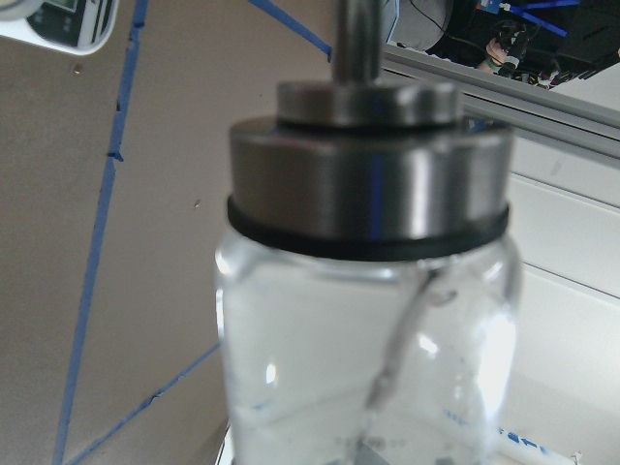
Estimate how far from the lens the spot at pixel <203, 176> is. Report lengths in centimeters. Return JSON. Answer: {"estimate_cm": 39.7}
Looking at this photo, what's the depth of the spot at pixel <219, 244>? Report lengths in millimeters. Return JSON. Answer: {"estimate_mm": 482}
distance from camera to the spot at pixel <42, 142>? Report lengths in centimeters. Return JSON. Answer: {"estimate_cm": 23.0}
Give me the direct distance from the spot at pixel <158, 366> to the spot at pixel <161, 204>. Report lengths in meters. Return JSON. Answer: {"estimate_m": 0.190}
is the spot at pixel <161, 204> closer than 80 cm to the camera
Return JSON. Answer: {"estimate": true}
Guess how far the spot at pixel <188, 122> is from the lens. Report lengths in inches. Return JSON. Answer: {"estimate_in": 13.5}
